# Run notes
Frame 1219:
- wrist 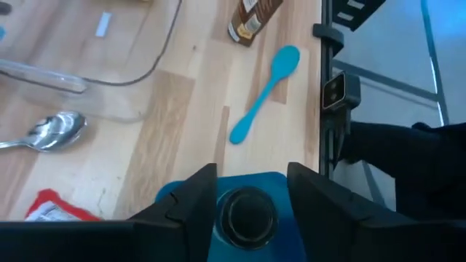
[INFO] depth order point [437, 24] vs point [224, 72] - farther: point [437, 24]
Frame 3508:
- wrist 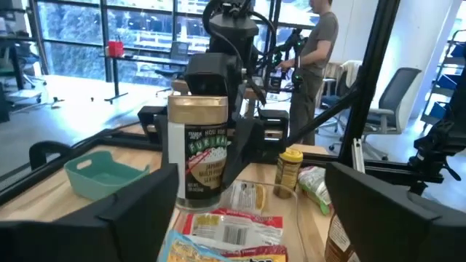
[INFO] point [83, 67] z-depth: 4601 millimetres
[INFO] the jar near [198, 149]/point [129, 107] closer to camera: the jar near [198, 149]
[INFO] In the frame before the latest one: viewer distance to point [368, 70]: 1660 millimetres
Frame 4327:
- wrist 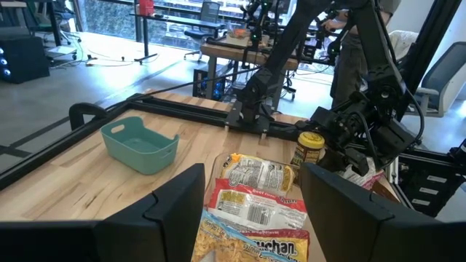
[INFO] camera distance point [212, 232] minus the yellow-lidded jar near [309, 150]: -262 millimetres
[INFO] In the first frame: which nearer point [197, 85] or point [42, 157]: point [42, 157]
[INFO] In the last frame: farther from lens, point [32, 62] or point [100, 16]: point [100, 16]
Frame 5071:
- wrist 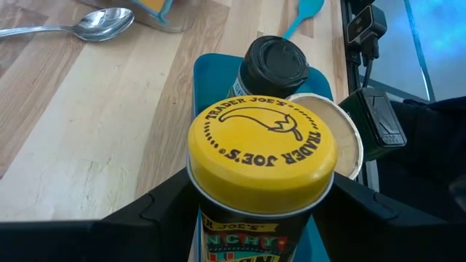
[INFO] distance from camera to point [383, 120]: 203 millimetres
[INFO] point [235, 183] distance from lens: 62 millimetres
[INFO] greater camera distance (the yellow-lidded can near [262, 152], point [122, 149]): point [122, 149]
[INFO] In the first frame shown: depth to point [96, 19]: 310 millimetres
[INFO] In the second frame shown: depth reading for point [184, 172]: 218 millimetres
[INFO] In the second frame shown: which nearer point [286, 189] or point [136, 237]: point [136, 237]
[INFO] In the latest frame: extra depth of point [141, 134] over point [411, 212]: 158 millimetres
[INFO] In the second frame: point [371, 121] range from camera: 2555 millimetres
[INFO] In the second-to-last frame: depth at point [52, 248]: 35 millimetres
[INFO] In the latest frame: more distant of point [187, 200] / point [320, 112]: point [320, 112]
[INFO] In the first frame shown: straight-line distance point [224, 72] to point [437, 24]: 2729 millimetres
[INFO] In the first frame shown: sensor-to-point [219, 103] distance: 317 millimetres
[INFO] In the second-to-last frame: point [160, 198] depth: 70 millimetres
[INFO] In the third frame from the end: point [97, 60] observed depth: 4558 millimetres
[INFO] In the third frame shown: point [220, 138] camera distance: 636 millimetres
